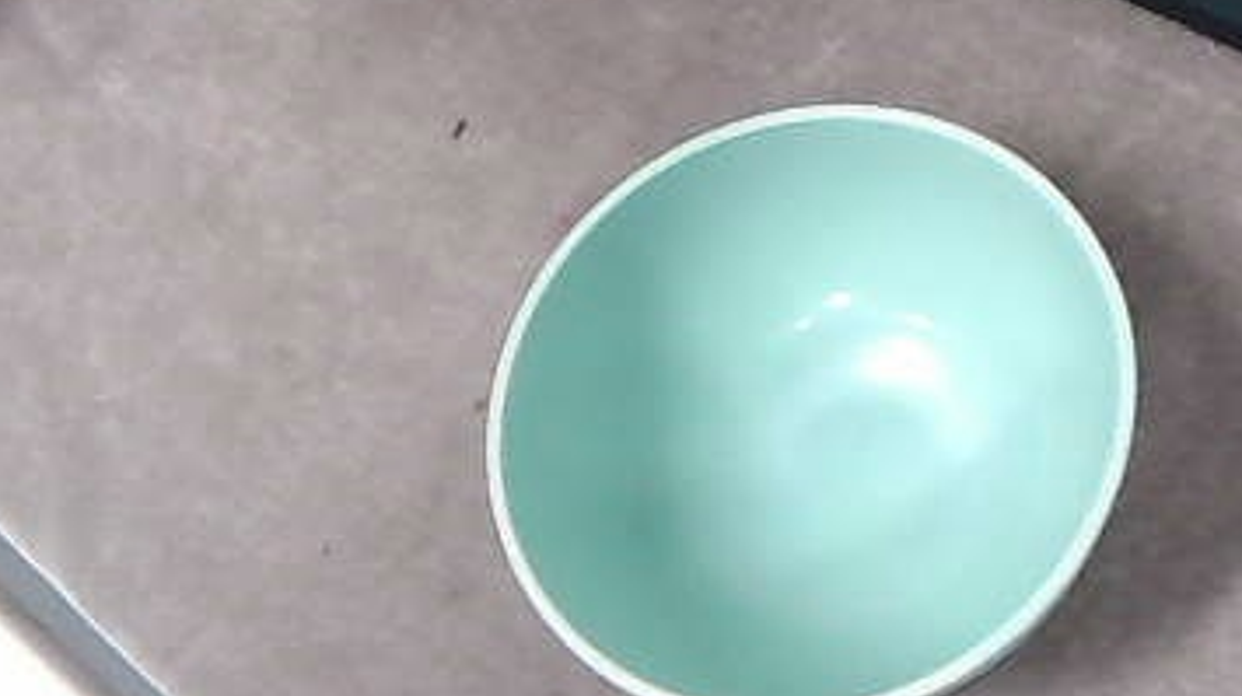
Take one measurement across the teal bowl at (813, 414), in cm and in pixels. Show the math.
Actual span ≈ 12.3 cm
Edges: (491, 419), (1131, 419)
Span in the image = 1131 − 491 = 640 px
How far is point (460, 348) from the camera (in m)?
0.378
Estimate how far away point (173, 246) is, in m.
0.416
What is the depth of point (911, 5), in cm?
36.6
